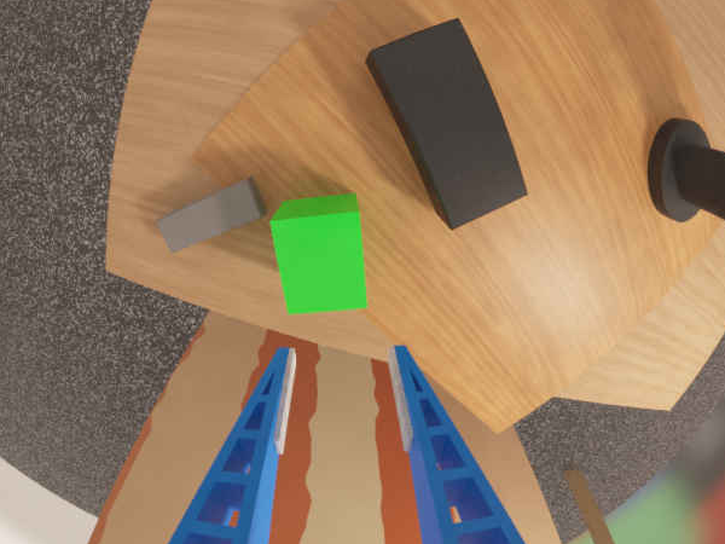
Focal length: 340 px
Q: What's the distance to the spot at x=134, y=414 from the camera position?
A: 141.8 centimetres
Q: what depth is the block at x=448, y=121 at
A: 15.6 centimetres
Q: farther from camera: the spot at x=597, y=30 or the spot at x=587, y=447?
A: the spot at x=587, y=447
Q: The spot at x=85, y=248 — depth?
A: 101.3 centimetres
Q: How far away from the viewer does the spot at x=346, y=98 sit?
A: 18.0 centimetres
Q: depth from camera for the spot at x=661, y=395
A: 34.3 centimetres
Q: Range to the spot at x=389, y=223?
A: 21.5 centimetres
